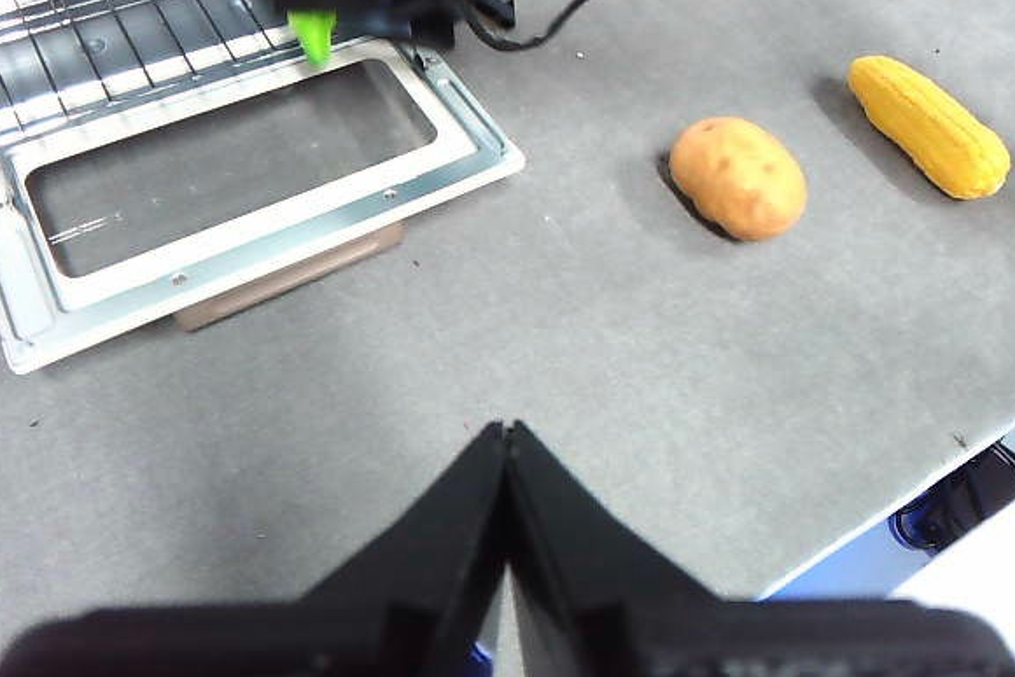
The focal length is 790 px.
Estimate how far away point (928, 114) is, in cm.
54.1
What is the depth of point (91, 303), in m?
0.400
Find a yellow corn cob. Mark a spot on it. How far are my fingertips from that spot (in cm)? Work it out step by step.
Where the fingertips would meet: at (511, 478), depth ≈ 12.3 cm
Yellow corn cob: at (959, 154), depth ≈ 52.6 cm
Ahead = object depth - fingertip depth = 52.6 - 12.3 = 40.3 cm
Right of the fingertips ≈ 29.8 cm
Down from the fingertips ≈ -11.7 cm
Total distance = sqrt(ahead^2 + right^2 + down^2) = sqrt(40.3^2 + 29.8^2 + (-11.7)^2) = 51.5 cm
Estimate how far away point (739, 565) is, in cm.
40.4
